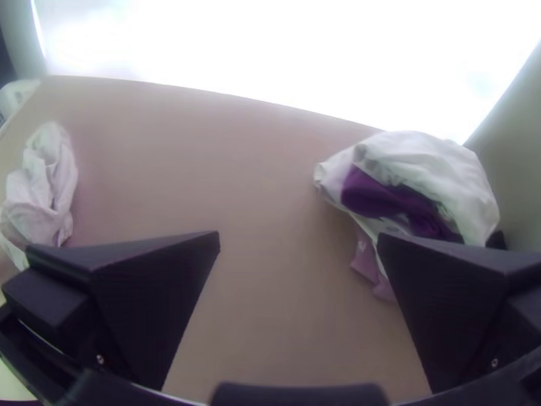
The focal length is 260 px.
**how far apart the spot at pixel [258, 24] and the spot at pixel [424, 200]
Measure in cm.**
60 cm

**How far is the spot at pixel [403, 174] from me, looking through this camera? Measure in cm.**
31 cm

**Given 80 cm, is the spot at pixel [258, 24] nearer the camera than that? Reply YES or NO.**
YES

